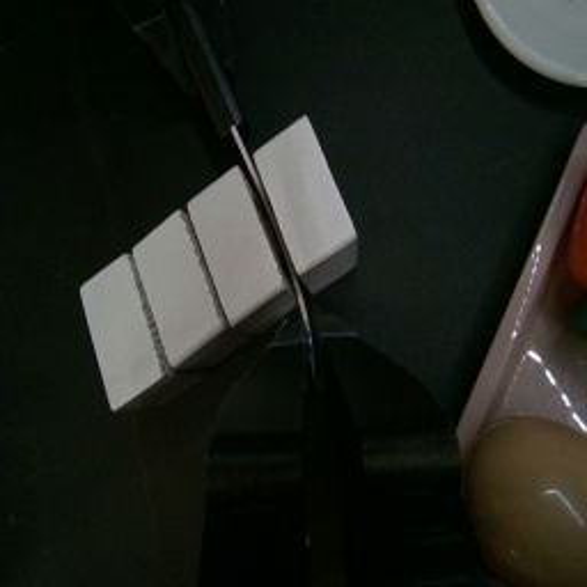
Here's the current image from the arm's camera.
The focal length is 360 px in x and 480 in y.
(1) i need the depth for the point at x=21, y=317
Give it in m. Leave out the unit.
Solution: 0.185
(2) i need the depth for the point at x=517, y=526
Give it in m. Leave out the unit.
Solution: 0.107
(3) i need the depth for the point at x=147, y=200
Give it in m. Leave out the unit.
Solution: 0.181
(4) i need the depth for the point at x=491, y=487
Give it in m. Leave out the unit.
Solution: 0.112
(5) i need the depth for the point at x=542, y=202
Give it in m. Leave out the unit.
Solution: 0.148
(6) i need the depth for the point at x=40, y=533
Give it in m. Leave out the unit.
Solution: 0.167
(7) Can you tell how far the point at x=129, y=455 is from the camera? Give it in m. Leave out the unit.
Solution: 0.164
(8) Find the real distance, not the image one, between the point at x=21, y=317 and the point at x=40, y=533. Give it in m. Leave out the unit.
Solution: 0.080
